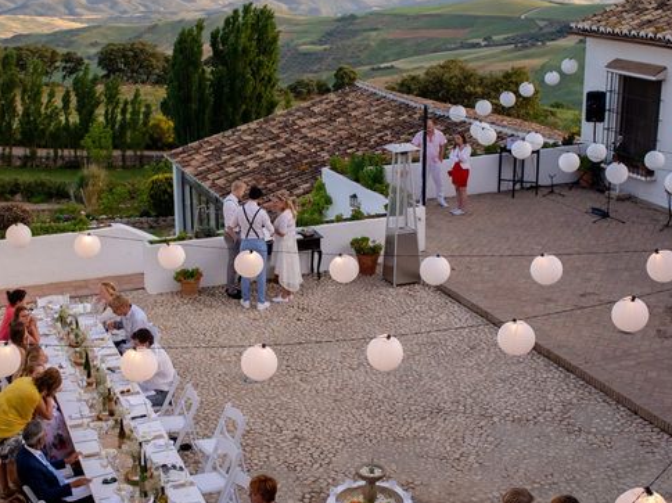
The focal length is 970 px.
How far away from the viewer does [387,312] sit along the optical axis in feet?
45.7

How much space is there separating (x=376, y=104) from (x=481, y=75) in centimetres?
1945

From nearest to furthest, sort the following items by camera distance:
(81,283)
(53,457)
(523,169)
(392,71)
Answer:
(53,457)
(81,283)
(523,169)
(392,71)

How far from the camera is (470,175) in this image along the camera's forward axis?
1933 centimetres

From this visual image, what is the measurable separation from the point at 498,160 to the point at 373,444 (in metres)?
10.4

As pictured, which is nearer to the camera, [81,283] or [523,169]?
[81,283]

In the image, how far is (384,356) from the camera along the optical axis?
8.90 meters

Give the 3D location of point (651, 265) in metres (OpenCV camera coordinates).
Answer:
(3.27, 0.14, 10.16)

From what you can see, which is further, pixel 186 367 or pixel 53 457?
pixel 186 367

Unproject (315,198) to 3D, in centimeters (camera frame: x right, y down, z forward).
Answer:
(-39, -98, 1811)

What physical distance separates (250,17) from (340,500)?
26.5 meters

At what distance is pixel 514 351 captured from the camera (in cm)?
928

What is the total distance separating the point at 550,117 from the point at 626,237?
27.2m

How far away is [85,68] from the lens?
3710cm

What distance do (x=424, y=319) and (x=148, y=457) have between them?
6.22m

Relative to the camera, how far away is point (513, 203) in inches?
740

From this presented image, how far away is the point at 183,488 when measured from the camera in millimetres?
7950

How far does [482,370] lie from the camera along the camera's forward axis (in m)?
12.1

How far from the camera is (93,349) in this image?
35.8 feet

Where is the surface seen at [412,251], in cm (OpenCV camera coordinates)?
(117, 0, 1494)

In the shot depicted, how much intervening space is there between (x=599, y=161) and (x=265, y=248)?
7.80 m

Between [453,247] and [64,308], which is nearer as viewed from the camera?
[64,308]

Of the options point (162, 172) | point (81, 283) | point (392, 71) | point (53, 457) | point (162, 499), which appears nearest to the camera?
point (162, 499)
